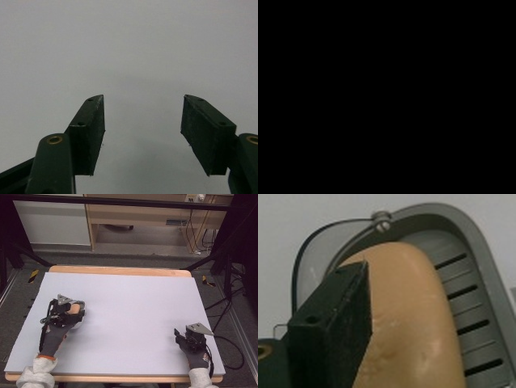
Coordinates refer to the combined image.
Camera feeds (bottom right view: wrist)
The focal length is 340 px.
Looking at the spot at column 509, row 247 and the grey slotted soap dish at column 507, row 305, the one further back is the spot at column 509, row 247.
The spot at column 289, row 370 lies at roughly 0.066 metres from the camera.
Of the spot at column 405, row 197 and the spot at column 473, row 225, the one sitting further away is the spot at column 405, row 197.
